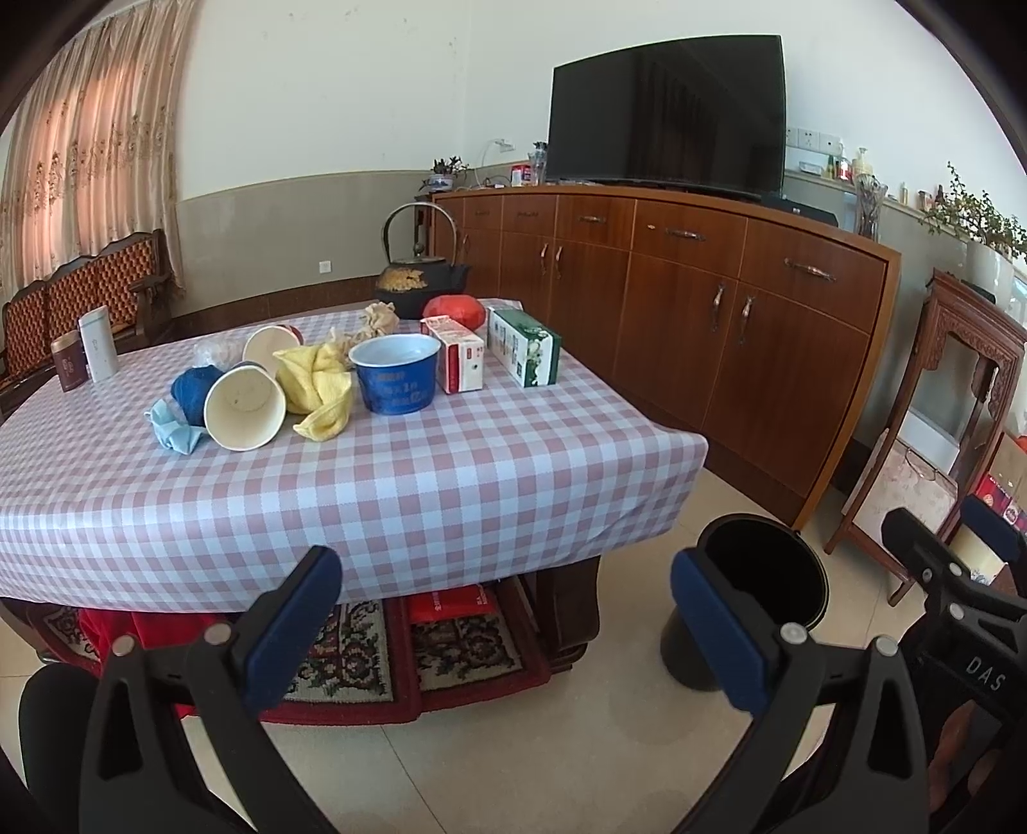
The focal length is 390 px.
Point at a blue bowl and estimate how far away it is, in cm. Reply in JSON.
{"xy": [393, 366], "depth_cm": 30.5}
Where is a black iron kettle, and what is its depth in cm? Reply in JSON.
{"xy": [411, 282], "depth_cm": 54.2}
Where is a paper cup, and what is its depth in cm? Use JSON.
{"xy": [244, 409], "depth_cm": 28.1}
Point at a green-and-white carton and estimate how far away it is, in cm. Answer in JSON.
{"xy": [522, 342], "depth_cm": 37.4}
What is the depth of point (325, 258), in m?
2.32
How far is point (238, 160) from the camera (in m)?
1.61
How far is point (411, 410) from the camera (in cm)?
33.7
